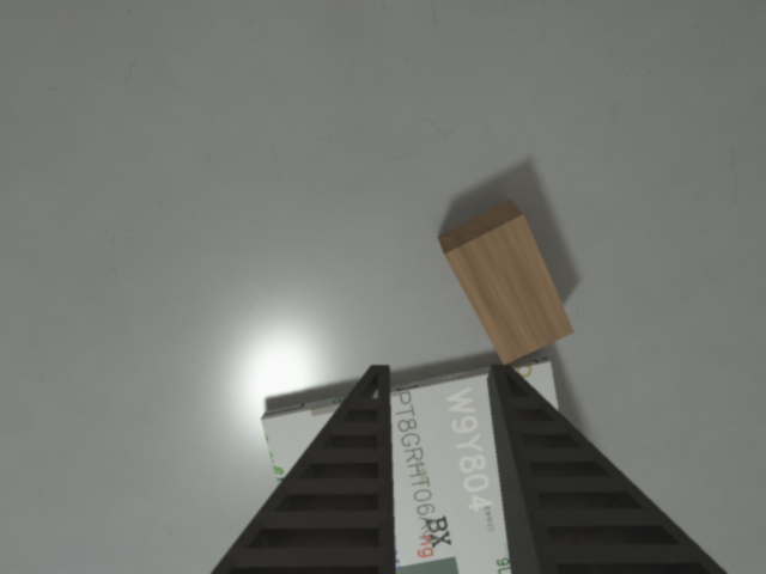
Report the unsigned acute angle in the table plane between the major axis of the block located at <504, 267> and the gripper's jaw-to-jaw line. roughly 61 deg
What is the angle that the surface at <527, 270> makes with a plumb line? roughly 90 deg
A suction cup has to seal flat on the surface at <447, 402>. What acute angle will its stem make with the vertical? roughly 19 deg
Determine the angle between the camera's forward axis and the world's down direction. roughly 29 deg
